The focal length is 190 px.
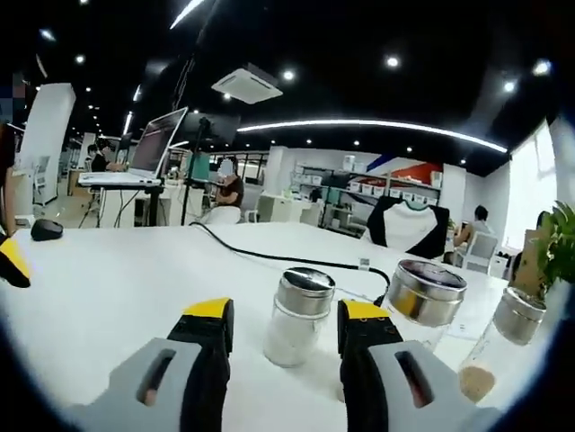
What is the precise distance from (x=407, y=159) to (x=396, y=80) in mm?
2713

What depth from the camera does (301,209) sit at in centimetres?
360.2

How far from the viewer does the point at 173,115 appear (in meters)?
0.470

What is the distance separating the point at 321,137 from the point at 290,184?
1674mm

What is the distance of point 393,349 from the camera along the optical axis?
49mm

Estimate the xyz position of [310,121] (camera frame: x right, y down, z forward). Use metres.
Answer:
(0.525, -1.988, 3.665)

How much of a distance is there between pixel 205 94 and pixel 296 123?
2158 mm

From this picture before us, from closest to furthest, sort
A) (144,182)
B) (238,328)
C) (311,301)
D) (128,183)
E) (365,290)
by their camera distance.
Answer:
(311,301) → (238,328) → (365,290) → (128,183) → (144,182)

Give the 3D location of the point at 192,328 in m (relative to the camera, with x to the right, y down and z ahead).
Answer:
(-0.038, 0.046, 0.061)

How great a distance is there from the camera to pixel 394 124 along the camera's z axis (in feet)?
9.066

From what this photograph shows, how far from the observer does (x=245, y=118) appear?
180.31 inches

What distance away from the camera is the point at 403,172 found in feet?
13.625

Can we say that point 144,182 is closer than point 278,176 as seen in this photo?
Yes

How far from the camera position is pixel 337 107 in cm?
338.5

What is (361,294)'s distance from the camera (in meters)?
0.297

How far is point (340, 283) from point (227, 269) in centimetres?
20.9

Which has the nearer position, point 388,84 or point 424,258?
point 424,258

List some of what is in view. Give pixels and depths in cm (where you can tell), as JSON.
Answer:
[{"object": "silver-lidded shaker", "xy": [296, 316], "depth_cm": 12.3}, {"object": "black cable", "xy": [269, 257]}, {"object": "wider jar", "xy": [424, 292], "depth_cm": 7.4}]
